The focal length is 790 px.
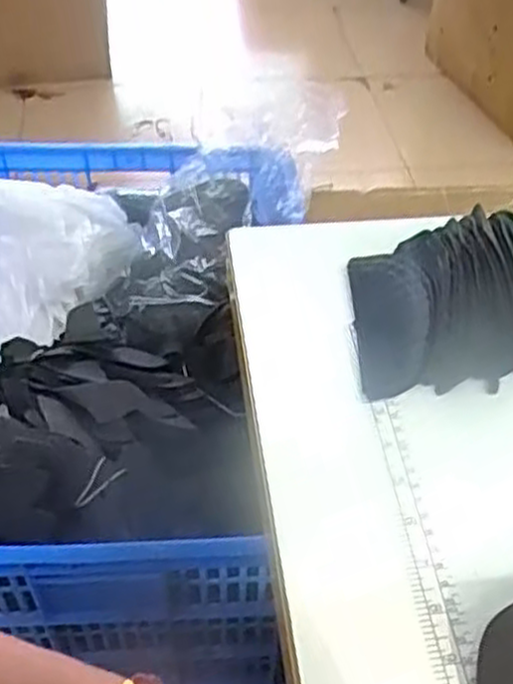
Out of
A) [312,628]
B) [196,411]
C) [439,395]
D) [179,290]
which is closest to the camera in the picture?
[312,628]

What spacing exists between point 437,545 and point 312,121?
0.63 m

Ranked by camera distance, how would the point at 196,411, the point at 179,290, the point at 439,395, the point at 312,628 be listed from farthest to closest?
the point at 179,290, the point at 196,411, the point at 439,395, the point at 312,628

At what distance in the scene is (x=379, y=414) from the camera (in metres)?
0.46

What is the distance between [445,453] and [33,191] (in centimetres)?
62.1

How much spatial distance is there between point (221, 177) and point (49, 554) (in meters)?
0.55

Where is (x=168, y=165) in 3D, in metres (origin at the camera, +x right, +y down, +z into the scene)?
(-0.112, -0.224, 1.043)

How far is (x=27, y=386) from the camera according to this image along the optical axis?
755 mm

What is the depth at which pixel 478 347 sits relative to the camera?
1.551 feet

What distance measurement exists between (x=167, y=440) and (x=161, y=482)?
0.04 metres

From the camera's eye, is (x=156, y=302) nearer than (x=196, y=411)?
No

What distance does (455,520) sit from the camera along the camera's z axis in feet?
1.33

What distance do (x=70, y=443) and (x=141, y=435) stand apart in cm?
7.2

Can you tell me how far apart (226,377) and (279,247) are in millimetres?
233

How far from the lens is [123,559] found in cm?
61.3

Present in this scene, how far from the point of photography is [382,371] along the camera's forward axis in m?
0.47

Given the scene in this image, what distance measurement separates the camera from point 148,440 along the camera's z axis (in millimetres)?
719

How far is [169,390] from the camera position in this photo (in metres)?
0.78

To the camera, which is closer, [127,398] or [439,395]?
[439,395]

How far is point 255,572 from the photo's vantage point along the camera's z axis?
0.65 m

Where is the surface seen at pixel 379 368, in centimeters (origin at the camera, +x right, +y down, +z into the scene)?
(7.4, 1.6, 47.4)

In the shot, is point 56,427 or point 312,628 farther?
point 56,427

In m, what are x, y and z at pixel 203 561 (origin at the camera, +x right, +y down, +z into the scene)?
(-0.043, 0.177, 0.624)
